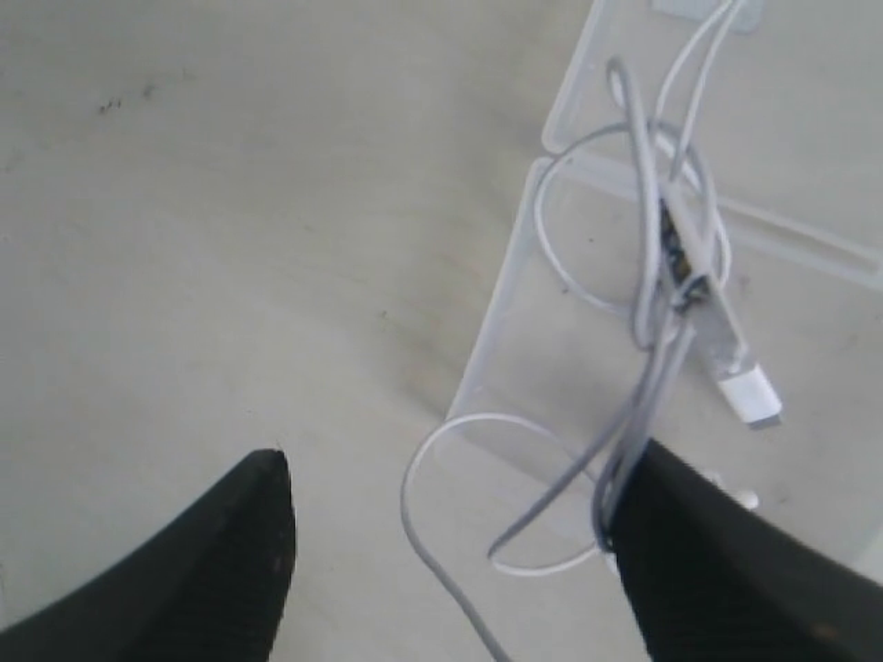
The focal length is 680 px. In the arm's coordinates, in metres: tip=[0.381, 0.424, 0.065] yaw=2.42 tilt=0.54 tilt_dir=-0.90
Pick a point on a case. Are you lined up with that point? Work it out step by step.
Case: pixel (538, 290)
Where the gripper would land: (592, 362)
Gap right in the image ≈ -0.018 m
Gap up in the image ≈ 0.017 m
Image right, in the arm's axes = (cos(yaw), sin(yaw)) = (cos(2.42), sin(2.42)) = (-0.751, 0.661)
Image up, in the arm's axes = (-sin(yaw), cos(yaw)) = (-0.661, -0.751)
Move = gap right · image right + gap up · image up = -0.018 · (-0.751, 0.661) + 0.017 · (-0.661, -0.751) = (0.002, -0.025) m
New position = tip + move = (0.381, 0.424) + (0.002, -0.025) = (0.383, 0.399) m
Distance to move = √(0.002² + (-0.025)²) = 0.025 m
Lined up (within 0.02 m)? 0.025 ≥ 0.02, so no
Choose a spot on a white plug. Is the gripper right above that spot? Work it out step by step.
White plug: pixel (748, 397)
Where the gripper would land: (592, 362)
Gap right in the image ≈ 0.040 m
Gap up in the image ≈ -0.001 m
Image right, in the arm's axes = (cos(yaw), sin(yaw)) = (cos(2.42), sin(2.42)) = (-0.751, 0.661)
Image up, in the arm's axes = (-sin(yaw), cos(yaw)) = (-0.661, -0.751)
Move = gap right · image right + gap up · image up = 0.040 · (-0.751, 0.661) + (-0.001) · (-0.661, -0.751) = (-0.029, 0.027) m
New position = tip + move = (0.381, 0.424) + (-0.029, 0.027) = (0.352, 0.451) m
Distance to move = √((-0.029)² + 0.027²) = 0.040 m
Lined up (within 0.02 m)? 0.040 ≥ 0.02, so no
